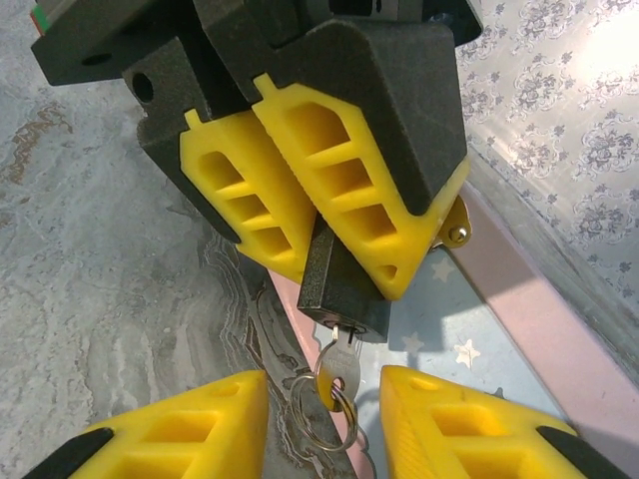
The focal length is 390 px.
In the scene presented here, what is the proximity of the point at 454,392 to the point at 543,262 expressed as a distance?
38.0cm

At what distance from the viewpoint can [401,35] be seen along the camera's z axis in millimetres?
67

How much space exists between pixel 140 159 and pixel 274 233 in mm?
165

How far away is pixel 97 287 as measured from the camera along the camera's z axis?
0.539 ft

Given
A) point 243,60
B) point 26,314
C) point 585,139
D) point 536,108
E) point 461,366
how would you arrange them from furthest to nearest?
point 536,108 → point 585,139 → point 26,314 → point 461,366 → point 243,60

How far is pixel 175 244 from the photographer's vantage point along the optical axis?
0.648ft

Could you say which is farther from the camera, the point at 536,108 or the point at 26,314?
the point at 536,108

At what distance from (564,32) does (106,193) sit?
549 millimetres

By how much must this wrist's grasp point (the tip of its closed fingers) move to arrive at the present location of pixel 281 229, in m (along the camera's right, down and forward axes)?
(-0.011, -0.038, 0.006)

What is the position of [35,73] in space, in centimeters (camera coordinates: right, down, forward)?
(-17.1, -10.0, 23.2)

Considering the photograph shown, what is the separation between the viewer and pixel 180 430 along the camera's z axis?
0.073m

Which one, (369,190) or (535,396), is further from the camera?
(535,396)

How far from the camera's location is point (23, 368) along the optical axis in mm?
133

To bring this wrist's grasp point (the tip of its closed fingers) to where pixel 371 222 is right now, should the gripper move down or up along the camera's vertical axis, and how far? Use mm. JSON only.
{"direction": "up", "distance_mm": 39}

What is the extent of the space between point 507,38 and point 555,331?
55.7 centimetres

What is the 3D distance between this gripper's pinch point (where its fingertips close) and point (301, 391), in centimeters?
9.0

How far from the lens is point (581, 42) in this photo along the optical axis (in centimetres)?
46.7

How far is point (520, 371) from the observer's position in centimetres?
9.8

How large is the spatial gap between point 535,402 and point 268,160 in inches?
3.41

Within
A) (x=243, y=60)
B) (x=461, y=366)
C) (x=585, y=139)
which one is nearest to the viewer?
(x=243, y=60)

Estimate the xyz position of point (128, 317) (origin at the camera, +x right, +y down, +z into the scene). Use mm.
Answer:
(-80, 33, 162)

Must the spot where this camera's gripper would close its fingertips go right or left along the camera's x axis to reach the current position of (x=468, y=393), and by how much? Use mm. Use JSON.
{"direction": "right", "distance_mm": 28}

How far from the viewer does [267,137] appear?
82mm

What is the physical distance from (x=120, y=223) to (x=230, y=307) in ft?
0.225

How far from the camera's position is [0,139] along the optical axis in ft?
0.624

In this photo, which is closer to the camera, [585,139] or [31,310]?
[31,310]

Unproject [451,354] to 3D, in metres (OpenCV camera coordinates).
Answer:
(0.037, 0.033, 0.111)
